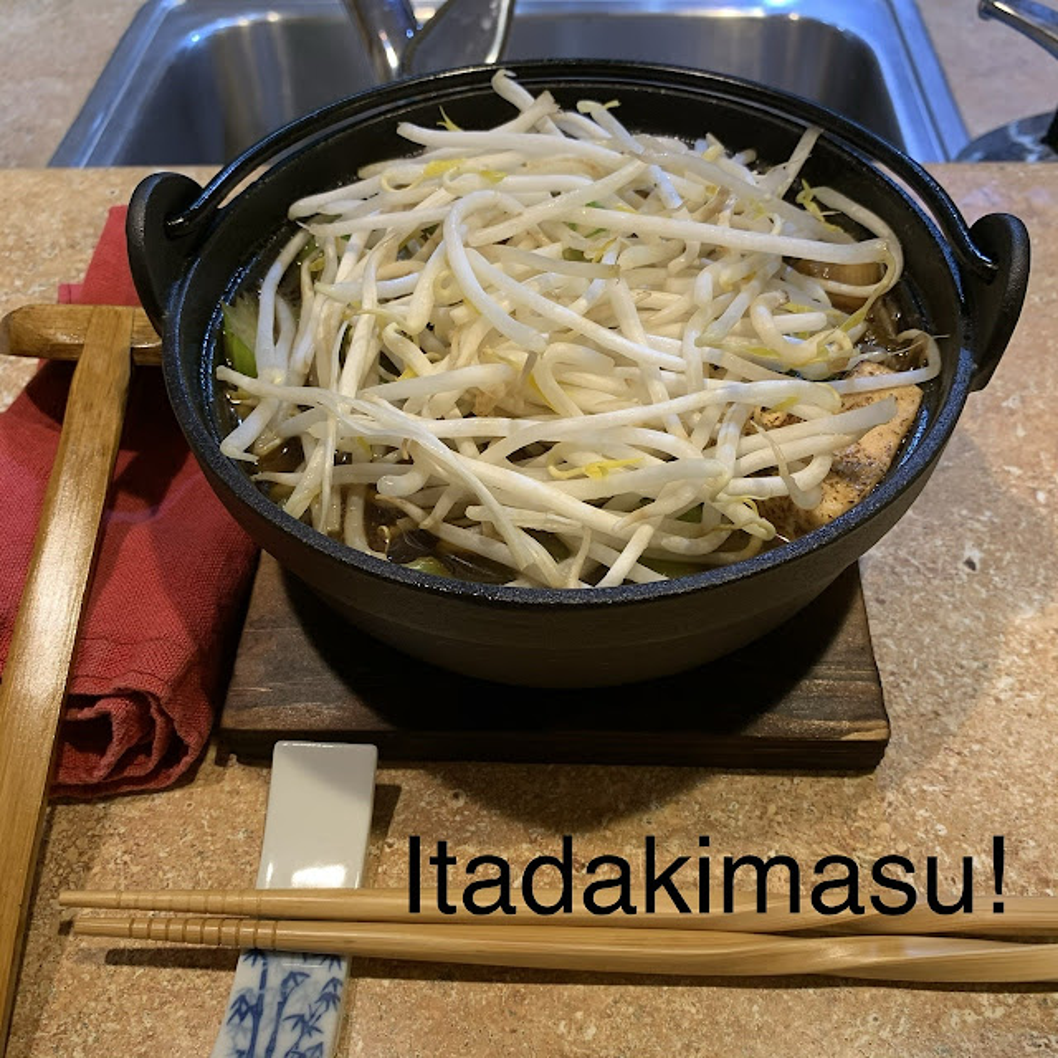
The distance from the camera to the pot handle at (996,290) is thirty-eight centimetres.
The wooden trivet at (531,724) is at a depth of forty-two centimetres.
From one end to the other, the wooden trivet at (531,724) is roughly eighteen centimetres.
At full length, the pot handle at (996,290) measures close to four centimetres.
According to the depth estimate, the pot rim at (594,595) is thirty-four centimetres from the camera.
